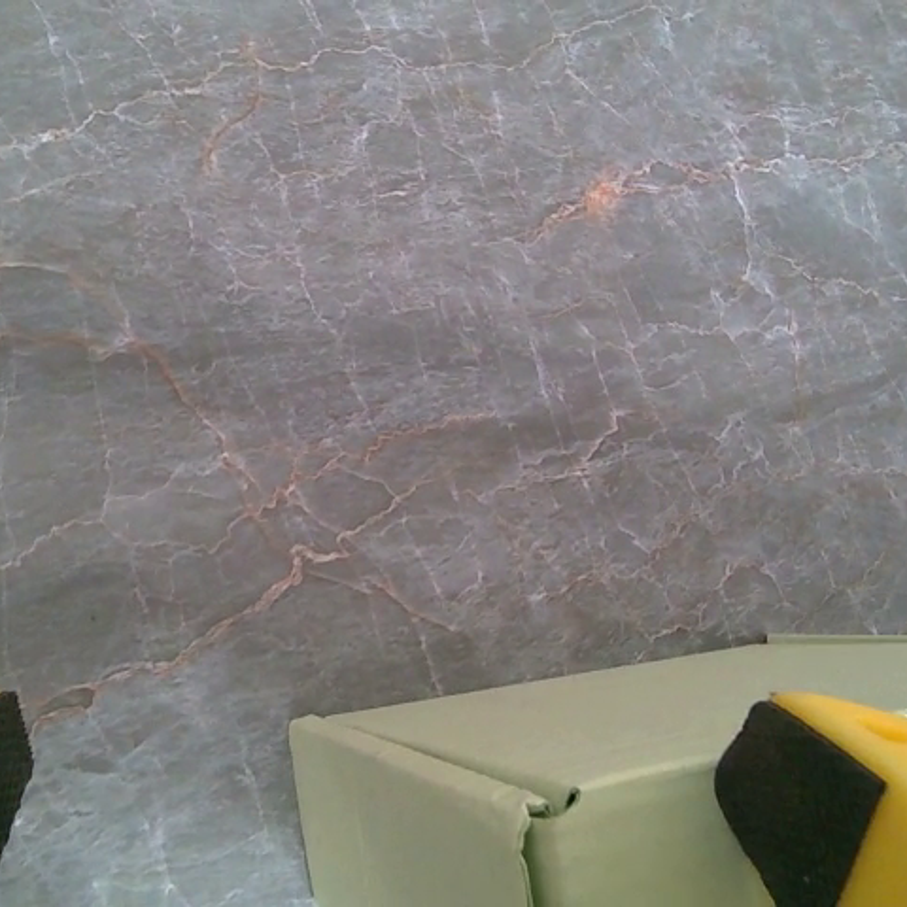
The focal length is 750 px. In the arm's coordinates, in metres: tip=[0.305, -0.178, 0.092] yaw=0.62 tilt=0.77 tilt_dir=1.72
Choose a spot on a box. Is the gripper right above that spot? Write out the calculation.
Box: at (558, 792)
Where the gripper would land: (241, 681)
Gap right in the picture ≈ 0.019 m
Gap up in the picture ≈ -0.008 m
Picture right, in the arm's axes = (cos(yaw), sin(yaw)) = (cos(0.62), sin(0.62)) = (0.814, 0.581)
Picture up, in the arm's axes = (-sin(yaw), cos(yaw)) = (-0.581, 0.814)
Move = gap right × picture right + gap up × picture up = 0.019 × (0.814, 0.581) + (-0.008) × (-0.581, 0.814) = (0.020, 0.005) m
Target = tip + move = (0.305, -0.178) + (0.020, 0.005) = (0.325, -0.173) m
Length of the move = √(0.020² + 0.005²) = 0.021 m
Lined up (within 0.02 m)? 0.021 ≥ 0.02, so no
